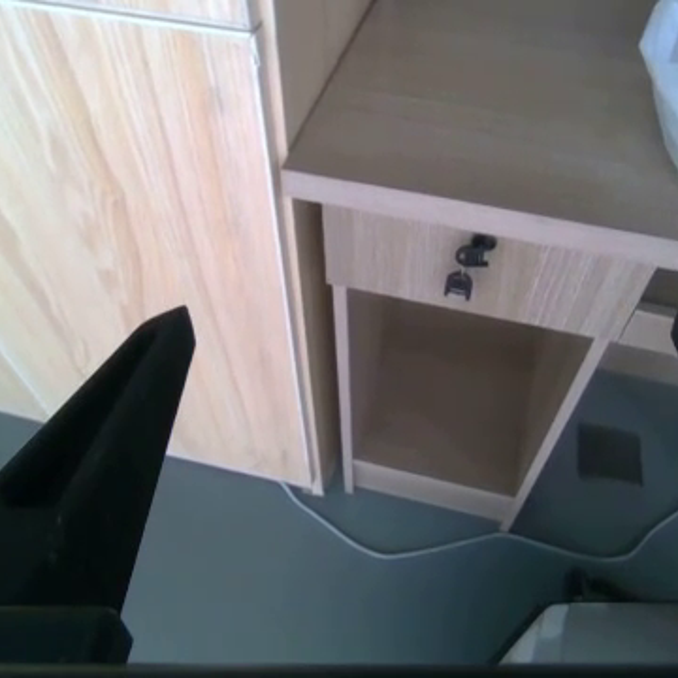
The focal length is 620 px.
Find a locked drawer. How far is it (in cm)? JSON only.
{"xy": [554, 289], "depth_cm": 57.1}
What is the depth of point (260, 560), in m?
1.033
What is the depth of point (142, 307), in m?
0.713
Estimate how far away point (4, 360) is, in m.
0.895
